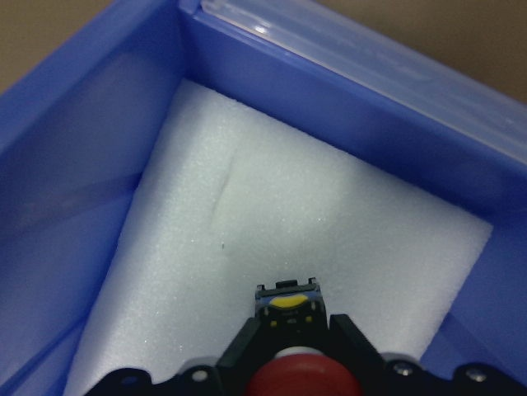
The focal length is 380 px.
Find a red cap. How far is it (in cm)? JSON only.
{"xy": [296, 378], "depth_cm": 11.1}
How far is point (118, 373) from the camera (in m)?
0.110
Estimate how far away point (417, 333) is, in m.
0.199
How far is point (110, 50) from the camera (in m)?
0.114
